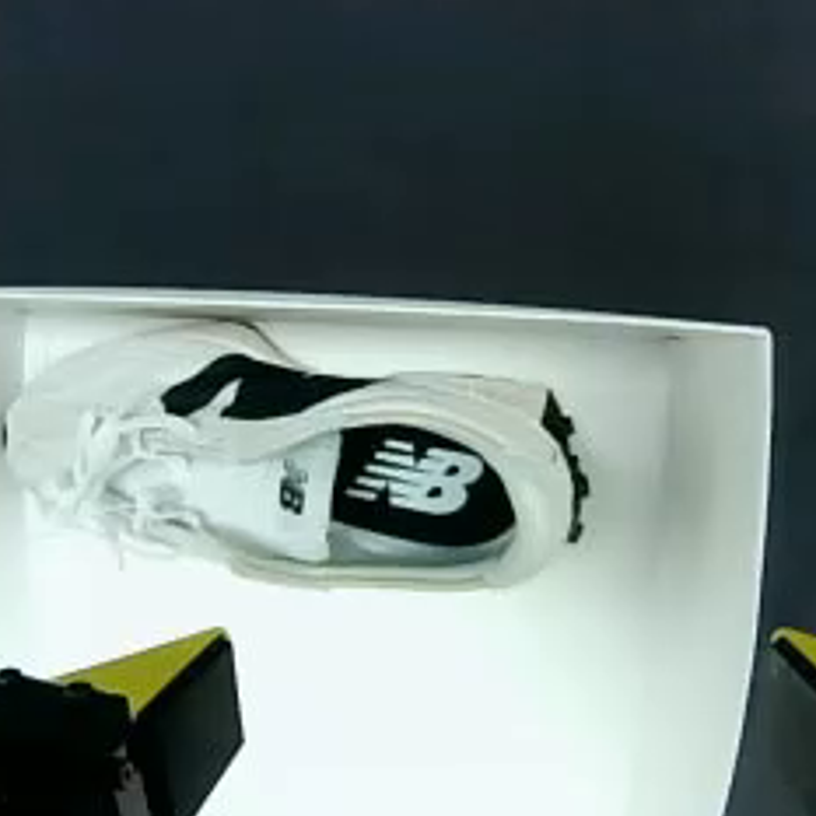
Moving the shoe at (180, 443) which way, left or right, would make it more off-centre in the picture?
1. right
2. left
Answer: 2.
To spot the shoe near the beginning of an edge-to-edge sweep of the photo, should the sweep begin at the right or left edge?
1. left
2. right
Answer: 1.
